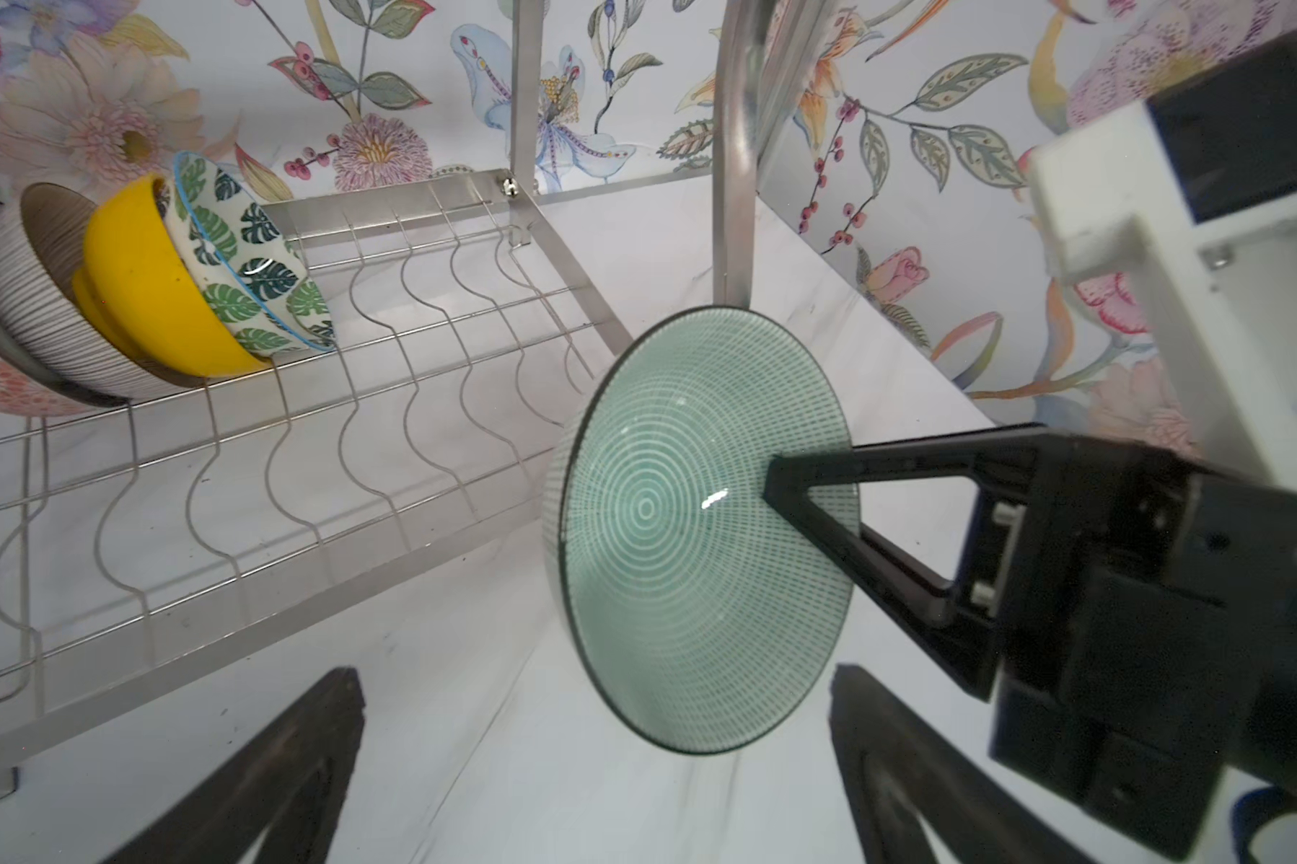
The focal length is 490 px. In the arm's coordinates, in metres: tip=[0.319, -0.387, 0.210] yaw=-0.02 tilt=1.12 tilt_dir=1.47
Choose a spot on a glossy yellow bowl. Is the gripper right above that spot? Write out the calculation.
Glossy yellow bowl: at (145, 304)
Spot straight below the gripper: (535, 770)
Error right in the picture ≈ -0.212 m
Error up in the picture ≈ 0.172 m
Picture right, in the arm's axes = (cos(yaw), sin(yaw)) = (cos(-0.02), sin(-0.02)) = (1.000, -0.020)
Picture up, in the arm's axes = (-sin(yaw), cos(yaw)) = (0.020, 1.000)
Move = error right * picture right + error up * picture up = -0.212 * (1.000, -0.020) + 0.172 * (0.020, 1.000) = (-0.209, 0.176) m
New position = tip + move = (0.319, -0.387) + (-0.209, 0.176) = (0.110, -0.211) m
Distance to move = sqrt((-0.209)^2 + 0.176^2) = 0.273 m
Lined up (within 0.02 m)? 0.273 >= 0.02, so no
